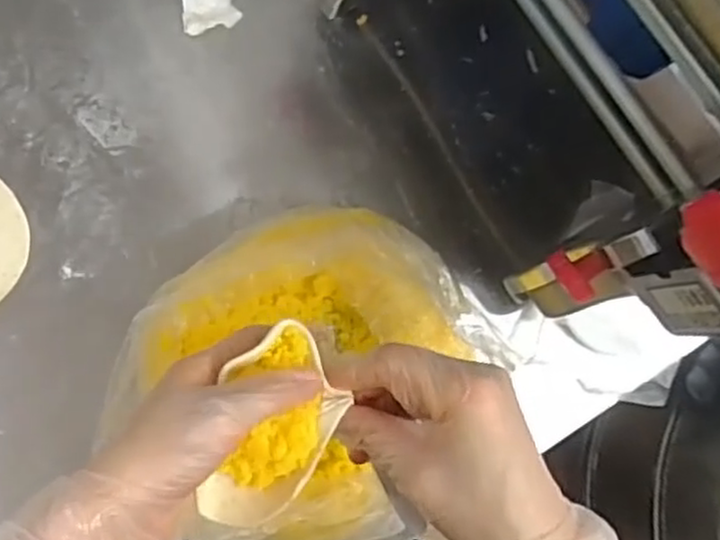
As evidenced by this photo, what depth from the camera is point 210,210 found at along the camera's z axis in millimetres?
579

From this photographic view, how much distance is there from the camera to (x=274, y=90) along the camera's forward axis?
1.979 ft

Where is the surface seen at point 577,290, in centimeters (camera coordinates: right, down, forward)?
(12.9, 1.2, 47.1)

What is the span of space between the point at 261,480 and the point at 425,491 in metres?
0.086

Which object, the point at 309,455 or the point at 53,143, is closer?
the point at 309,455

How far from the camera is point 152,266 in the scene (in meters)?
0.560

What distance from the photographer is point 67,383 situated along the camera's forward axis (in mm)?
537

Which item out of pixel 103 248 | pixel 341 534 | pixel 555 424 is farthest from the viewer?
pixel 555 424

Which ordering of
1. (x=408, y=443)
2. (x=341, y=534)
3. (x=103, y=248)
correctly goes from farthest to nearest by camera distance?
1. (x=103, y=248)
2. (x=341, y=534)
3. (x=408, y=443)

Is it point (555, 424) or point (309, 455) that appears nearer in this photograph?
point (309, 455)

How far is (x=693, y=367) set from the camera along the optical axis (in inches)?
26.99

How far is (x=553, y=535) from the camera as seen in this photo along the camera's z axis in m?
0.332

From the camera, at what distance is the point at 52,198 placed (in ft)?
1.802

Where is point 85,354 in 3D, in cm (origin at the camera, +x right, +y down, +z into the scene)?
(-22.1, 6.9, 54.1)

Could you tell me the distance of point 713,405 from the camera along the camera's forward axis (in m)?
0.688

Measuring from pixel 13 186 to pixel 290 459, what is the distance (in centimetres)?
35.1

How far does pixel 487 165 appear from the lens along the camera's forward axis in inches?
24.89

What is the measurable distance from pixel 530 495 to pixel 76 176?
16.42 inches

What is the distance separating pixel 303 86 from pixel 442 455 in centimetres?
37.6

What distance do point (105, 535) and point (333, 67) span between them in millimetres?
446

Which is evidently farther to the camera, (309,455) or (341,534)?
(341,534)

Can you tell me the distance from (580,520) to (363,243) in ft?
0.656

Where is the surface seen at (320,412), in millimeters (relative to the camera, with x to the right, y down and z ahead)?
(-22, 71, 359)
